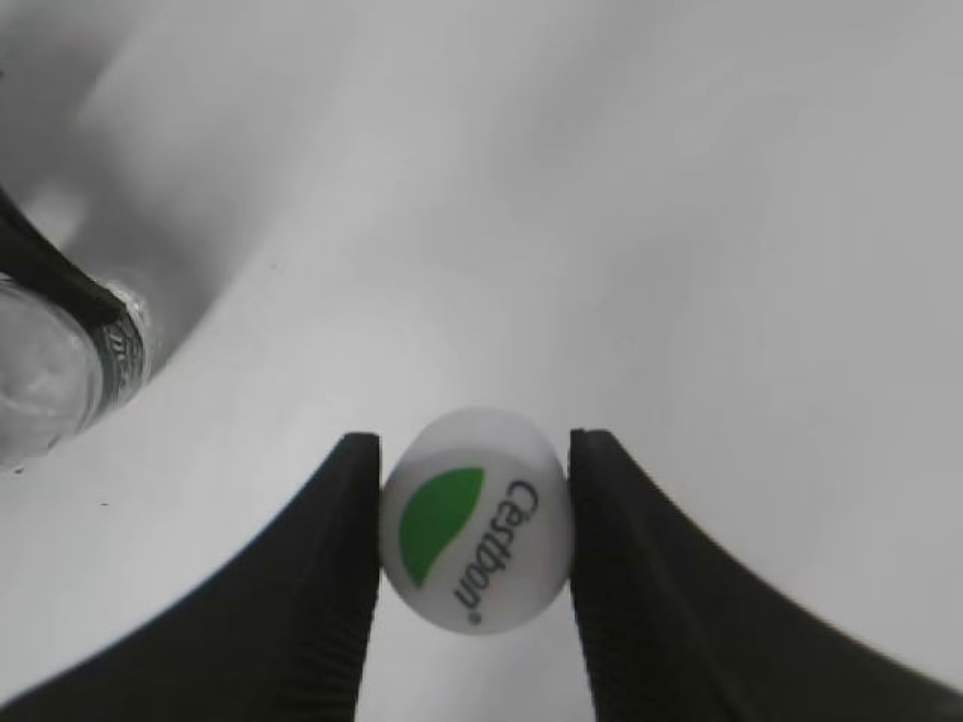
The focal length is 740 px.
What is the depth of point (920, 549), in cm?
34.6
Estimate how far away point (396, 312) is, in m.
0.320
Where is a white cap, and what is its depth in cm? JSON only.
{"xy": [474, 540], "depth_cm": 10.6}
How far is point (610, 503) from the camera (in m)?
0.093
